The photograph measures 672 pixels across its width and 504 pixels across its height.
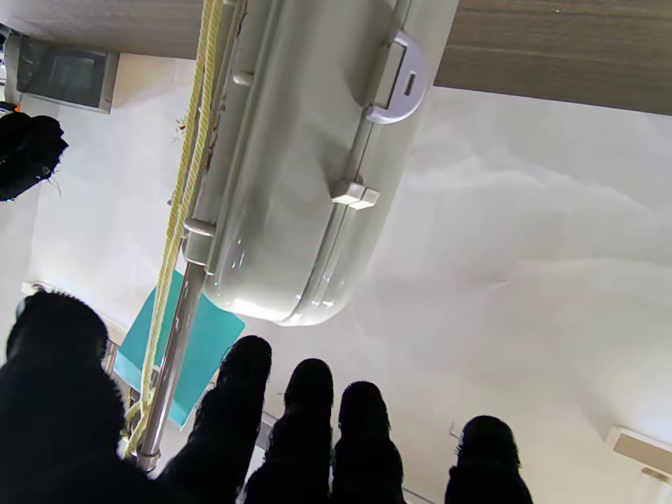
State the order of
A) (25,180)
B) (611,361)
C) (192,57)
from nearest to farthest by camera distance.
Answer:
(25,180)
(611,361)
(192,57)

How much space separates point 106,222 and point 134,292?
0.573ft

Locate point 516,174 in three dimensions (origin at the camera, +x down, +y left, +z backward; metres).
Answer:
(-0.093, -0.216, -0.502)

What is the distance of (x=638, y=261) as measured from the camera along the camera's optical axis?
1.508 ft

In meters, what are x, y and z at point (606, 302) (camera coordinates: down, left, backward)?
(0.057, -0.298, -0.464)

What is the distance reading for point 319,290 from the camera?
216 mm

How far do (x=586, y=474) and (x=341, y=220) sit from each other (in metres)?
0.44

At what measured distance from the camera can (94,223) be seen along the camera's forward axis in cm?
78.3

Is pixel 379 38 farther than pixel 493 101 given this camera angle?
No

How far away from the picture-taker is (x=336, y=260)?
21.5cm

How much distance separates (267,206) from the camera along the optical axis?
0.632 ft

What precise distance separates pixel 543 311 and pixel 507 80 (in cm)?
27.1

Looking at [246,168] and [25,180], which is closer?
[246,168]

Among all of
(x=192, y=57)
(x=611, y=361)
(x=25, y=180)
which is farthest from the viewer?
(x=192, y=57)

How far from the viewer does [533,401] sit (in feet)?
1.55

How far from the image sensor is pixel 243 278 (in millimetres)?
199

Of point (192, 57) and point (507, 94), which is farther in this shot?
point (192, 57)

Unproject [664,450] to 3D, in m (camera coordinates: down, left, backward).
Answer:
(0.208, -0.342, -0.431)

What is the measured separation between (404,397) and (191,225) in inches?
16.20

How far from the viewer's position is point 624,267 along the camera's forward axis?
0.46m

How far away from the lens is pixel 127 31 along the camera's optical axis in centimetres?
65.1

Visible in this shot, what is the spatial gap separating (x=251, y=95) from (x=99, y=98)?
80.2 cm

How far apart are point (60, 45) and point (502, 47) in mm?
941
